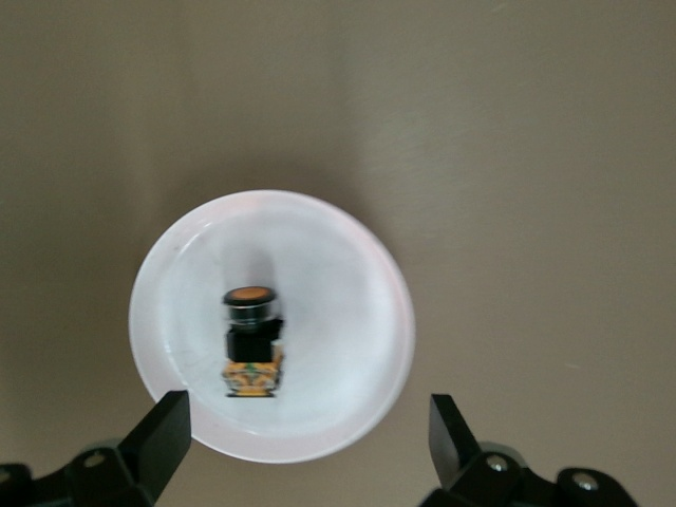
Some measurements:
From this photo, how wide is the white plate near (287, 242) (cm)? About 18.8 centimetres, judging by the image.
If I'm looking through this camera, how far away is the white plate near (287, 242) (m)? Close to 0.269 metres.
